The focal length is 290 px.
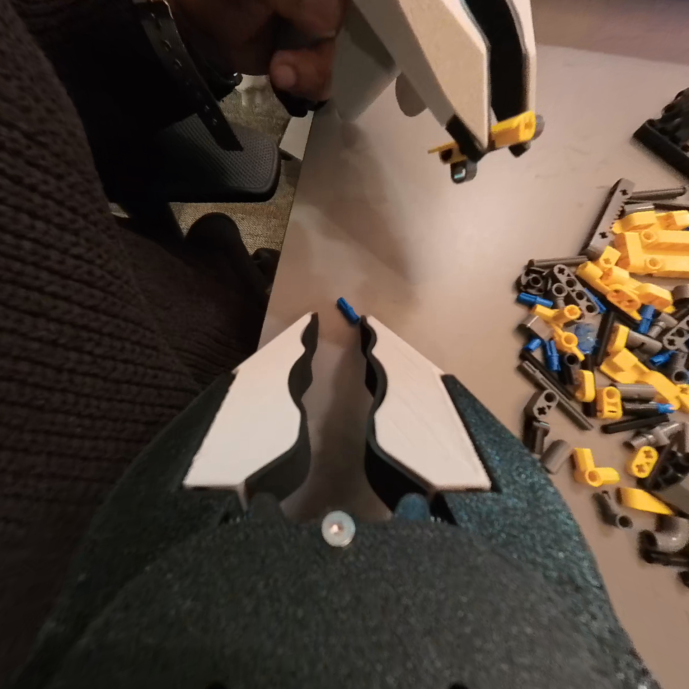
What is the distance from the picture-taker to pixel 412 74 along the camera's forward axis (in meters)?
0.091

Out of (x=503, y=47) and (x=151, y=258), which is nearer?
(x=503, y=47)

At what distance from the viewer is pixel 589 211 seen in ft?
0.562

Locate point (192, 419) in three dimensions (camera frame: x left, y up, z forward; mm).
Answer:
(41, -20, 78)

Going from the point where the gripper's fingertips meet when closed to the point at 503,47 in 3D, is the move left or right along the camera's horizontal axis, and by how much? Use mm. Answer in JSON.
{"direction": "right", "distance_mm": 55}

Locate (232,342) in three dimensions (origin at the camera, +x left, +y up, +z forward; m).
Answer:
(0.061, 0.001, 0.158)

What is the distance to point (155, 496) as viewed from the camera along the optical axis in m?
0.060

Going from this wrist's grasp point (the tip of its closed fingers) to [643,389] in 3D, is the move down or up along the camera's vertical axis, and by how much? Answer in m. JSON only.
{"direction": "down", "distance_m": 0.036}

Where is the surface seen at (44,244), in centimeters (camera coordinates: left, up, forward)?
(7.7, 2.6, 7.4)

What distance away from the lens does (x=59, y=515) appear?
0.261 feet

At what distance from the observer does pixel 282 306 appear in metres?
0.160

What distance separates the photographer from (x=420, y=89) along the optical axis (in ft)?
0.303

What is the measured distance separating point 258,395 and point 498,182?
189 mm

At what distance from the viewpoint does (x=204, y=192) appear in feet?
0.794

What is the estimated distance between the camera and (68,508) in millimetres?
81

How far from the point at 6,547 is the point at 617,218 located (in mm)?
282

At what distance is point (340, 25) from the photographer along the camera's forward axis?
11.0 cm

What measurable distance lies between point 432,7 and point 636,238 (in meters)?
0.160

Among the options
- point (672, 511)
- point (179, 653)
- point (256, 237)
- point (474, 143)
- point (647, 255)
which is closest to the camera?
point (179, 653)

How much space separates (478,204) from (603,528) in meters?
0.178

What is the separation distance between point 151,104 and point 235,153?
0.075 meters

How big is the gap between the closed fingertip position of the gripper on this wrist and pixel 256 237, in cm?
90.6

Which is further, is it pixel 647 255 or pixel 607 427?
pixel 647 255

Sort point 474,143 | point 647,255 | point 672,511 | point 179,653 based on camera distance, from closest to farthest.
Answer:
point 179,653 < point 474,143 < point 672,511 < point 647,255

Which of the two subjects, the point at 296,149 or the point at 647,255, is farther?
the point at 296,149

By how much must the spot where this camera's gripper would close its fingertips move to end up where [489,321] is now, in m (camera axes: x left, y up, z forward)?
(-0.079, -0.002, 0.004)

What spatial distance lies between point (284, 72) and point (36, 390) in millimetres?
172
